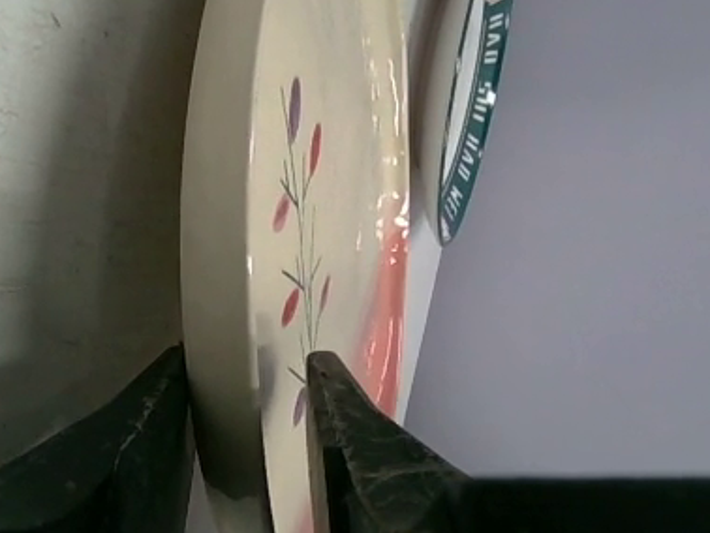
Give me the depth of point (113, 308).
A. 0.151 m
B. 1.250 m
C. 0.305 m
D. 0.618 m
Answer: A. 0.151 m
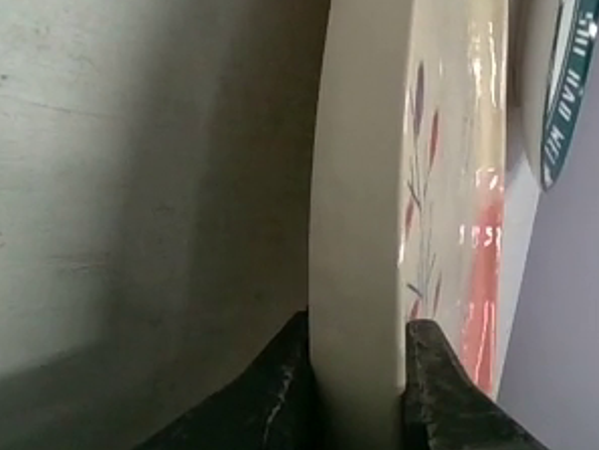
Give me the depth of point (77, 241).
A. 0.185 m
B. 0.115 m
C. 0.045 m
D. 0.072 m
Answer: B. 0.115 m
